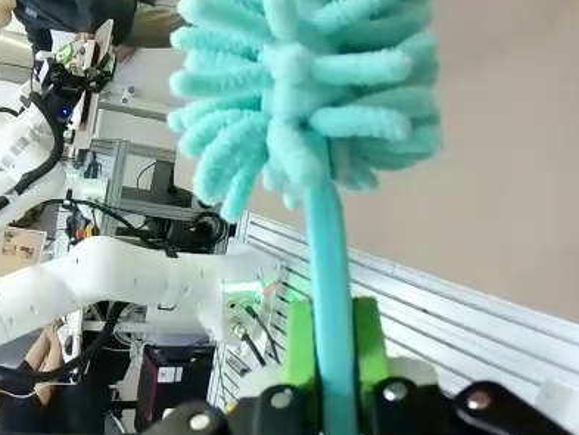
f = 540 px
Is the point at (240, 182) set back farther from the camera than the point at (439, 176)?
Nope
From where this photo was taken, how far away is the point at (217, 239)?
105.2 inches
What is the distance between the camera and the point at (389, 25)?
4.9 inches
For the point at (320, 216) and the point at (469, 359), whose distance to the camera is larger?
The point at (469, 359)
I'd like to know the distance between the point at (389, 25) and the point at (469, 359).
19.7 inches
